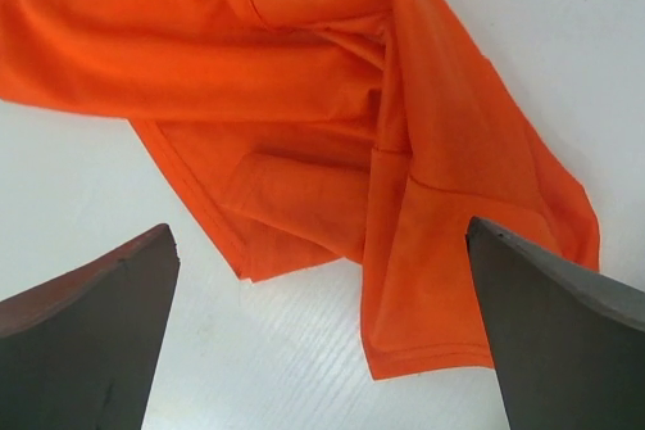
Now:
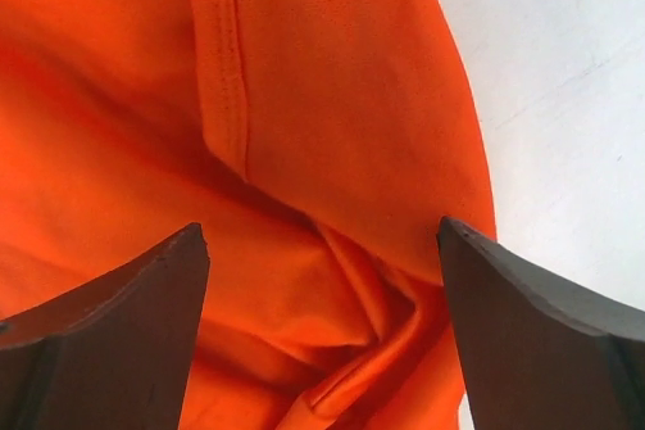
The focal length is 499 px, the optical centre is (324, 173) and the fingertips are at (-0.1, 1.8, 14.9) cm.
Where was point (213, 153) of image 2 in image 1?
[242, 18]
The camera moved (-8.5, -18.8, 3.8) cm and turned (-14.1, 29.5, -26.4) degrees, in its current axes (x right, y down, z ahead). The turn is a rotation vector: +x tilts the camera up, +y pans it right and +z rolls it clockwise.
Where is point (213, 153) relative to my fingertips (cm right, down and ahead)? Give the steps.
In image 1: (242, 18)
Lens distortion: small
Corrected for the turn = (242, 18) rotated by (14.1, -29.5, 26.4) degrees = (53, -287)
Disparity in y = -287 − 153 = -440 px
Pixels from centre = -287 − 173 = -460 px
Depth = (focal length × move down − pixels from centre × move ahead) / disparity = (499 × (-18.8) − (-460) × 3.8) / (-440) = (-9381.2 − (-1748)) / (-440) = -7633.2 / (-440) = 17.3 cm
Right of the camera = (x − centre x) × depth / focal length = (213 − 324) × 17.3 / 499 = -3.8 cm
Down from the camera = (y − centre y) × depth / focal length = (153 − 173) × 17.3 / 499 = -0.7 cm
From the fingertips = (right, down, depth) − fingertips = (-3.8, -0.7, 17.3) − (-0.1, 1.8, 14.9) = (-3.7, -2.5, 2.4) cm
Between the fingers? no
